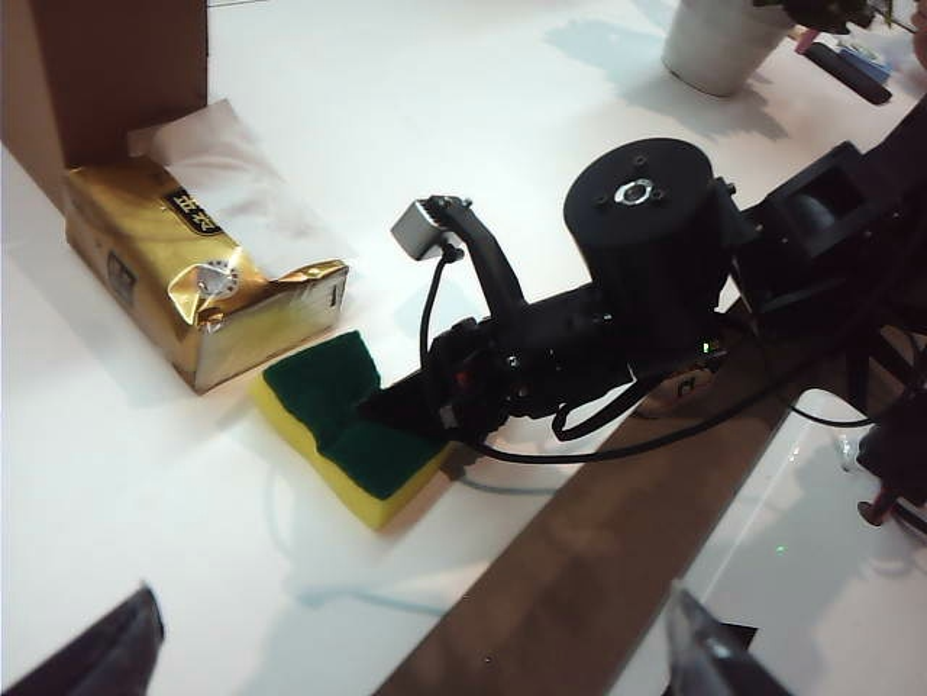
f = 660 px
The arm's lateral step to align the jaws with the tissue pack is 5.5 inches to the left.
In the pointing direction, the distance still to close between the jaws and the sponge is 8.2 inches.
The lateral move that lines the hand up with the sponge is 1.8 inches to the left.
